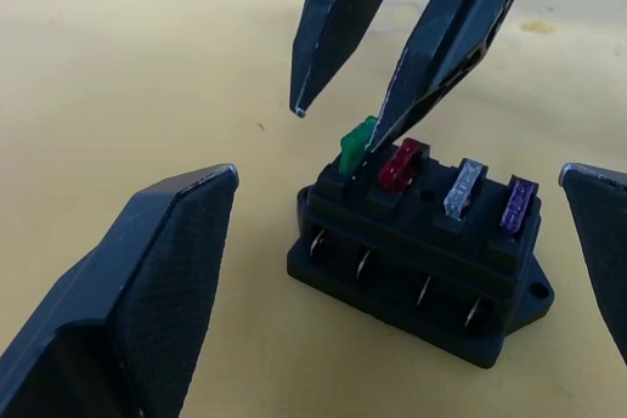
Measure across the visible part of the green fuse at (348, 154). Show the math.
Actual size ≈ 1.7 cm
Edges: (341, 173), (362, 121)
Apparent size = √((362 − 341)² + (173 − 121)²) = 56 px
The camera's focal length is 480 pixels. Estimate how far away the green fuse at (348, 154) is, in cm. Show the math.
Depth = focal length × actual size ÷ apparent size = 480 × 1.7 ÷ 56 = 14.6 cm
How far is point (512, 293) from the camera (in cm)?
12.1
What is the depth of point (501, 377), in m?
0.127
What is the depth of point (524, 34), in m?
0.283
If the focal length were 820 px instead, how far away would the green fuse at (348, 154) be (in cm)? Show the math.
Depth = focal length × actual size ÷ apparent size = 820 × 1.7 ÷ 56 = 24.9 cm
